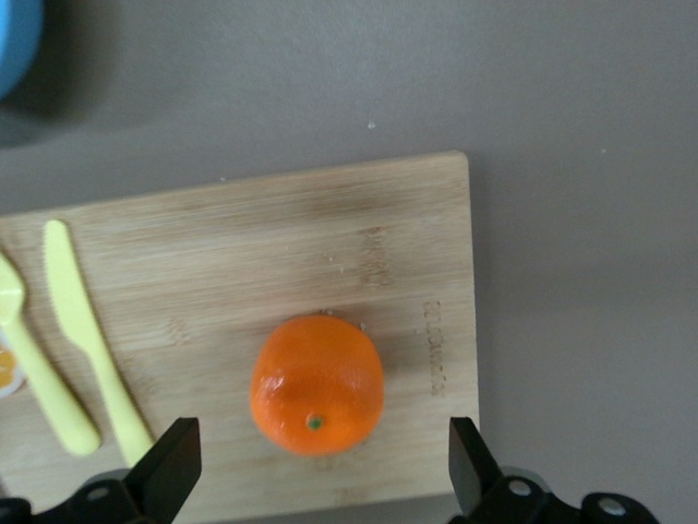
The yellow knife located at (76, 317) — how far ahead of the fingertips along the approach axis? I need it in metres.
Approximately 0.083 m.
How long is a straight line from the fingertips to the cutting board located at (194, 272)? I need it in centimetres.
It's 12.6 cm.
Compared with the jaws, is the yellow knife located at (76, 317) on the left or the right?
My answer: left.
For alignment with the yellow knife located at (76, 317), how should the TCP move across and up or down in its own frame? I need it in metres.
Go 0.151 m left and 0.026 m up.
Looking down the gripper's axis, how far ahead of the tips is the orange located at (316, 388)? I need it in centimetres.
It's 4.3 cm.
